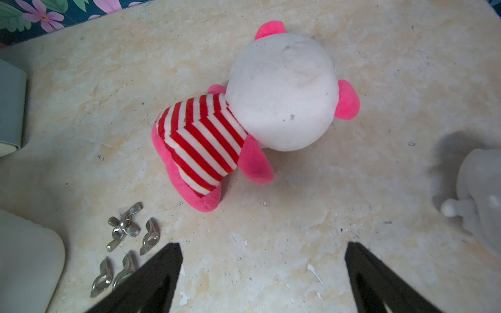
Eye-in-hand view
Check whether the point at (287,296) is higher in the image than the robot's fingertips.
No.
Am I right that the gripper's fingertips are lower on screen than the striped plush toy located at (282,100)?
Yes.
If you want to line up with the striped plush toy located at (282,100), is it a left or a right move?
From what I can see, right.
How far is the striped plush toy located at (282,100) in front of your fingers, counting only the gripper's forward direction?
8.2 centimetres forward.
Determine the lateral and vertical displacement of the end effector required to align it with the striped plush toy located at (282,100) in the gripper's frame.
It's 1.9 centimetres right and 6.0 centimetres up in the gripper's frame.
